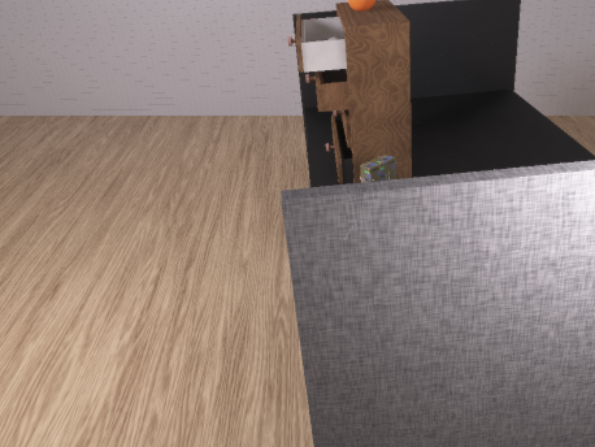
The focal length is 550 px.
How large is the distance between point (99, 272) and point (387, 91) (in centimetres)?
184.8

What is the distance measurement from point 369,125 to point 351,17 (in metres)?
0.295

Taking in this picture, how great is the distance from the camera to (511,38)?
215.8 cm

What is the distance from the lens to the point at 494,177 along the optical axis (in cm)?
49.7

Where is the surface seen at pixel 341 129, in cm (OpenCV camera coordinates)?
(14.9, -32.3, 187.7)

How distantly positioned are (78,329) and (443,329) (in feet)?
6.897

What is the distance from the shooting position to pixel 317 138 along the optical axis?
1.988 m

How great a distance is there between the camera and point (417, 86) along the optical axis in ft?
7.406

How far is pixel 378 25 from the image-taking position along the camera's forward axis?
1.350m

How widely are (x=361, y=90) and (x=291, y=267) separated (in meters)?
0.993

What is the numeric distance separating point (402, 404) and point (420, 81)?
1.842 meters

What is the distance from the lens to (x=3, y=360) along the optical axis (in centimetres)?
226.1

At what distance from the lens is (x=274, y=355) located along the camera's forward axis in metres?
2.101

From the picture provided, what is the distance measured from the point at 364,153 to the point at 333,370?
3.264 feet

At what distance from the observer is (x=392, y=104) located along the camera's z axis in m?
1.452

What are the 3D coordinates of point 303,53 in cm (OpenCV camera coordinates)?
(1.5, -44.0, 141.7)

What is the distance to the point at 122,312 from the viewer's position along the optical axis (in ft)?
8.001

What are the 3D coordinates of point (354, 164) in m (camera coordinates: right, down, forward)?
(0.159, -0.166, 1.540)
